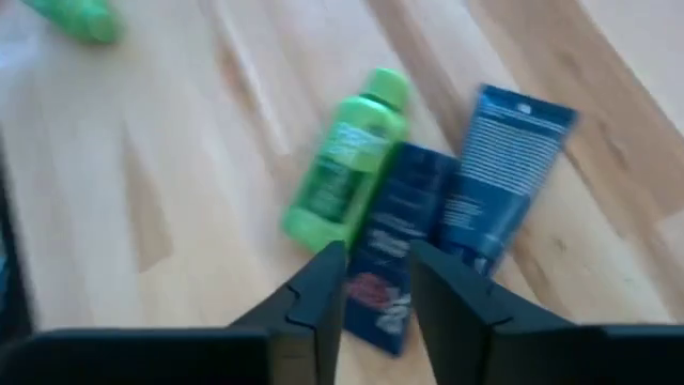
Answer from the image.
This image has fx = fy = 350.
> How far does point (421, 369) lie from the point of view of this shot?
6.7 inches.
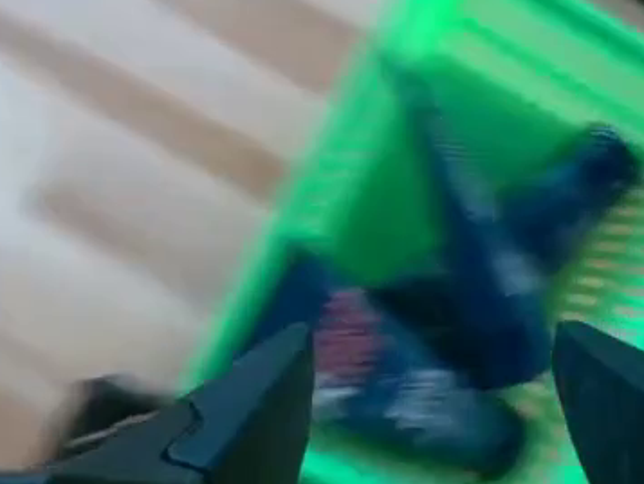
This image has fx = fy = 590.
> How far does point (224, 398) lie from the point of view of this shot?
2.9 inches.
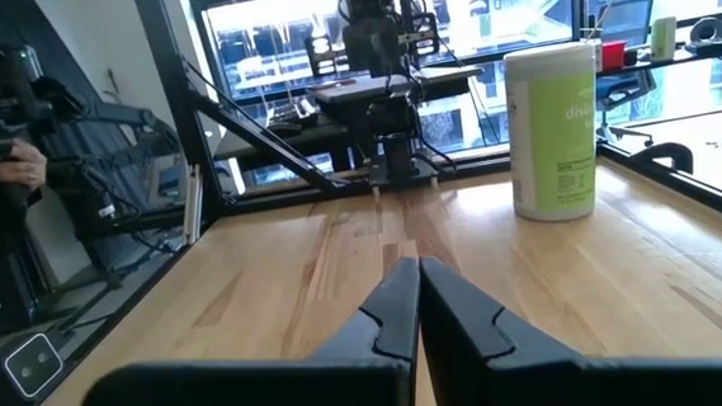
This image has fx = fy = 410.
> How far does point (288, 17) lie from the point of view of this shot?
129.3 inches.
